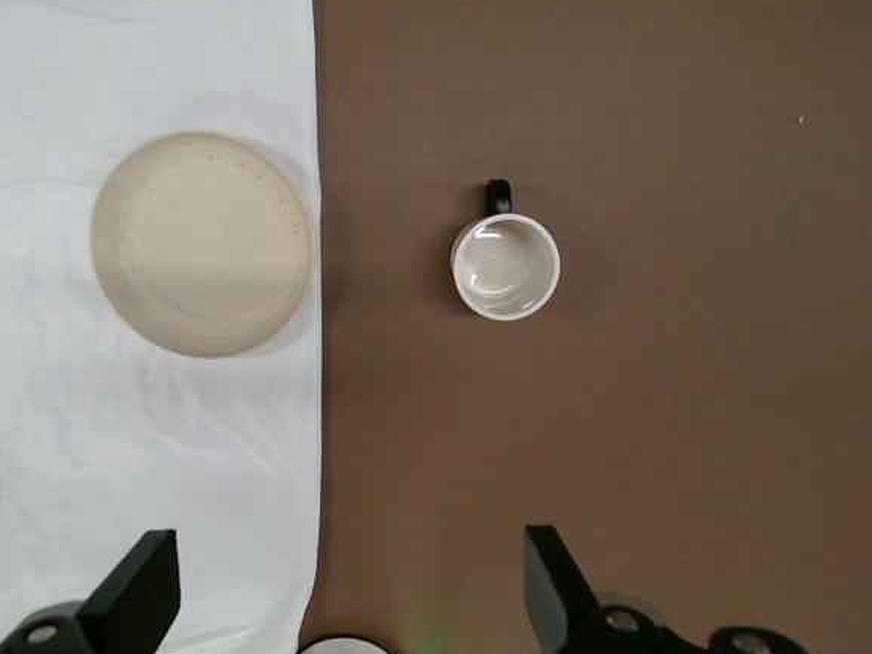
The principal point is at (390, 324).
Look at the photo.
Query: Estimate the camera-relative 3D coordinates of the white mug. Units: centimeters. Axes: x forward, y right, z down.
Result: (60.7, 11.8, -6.1)
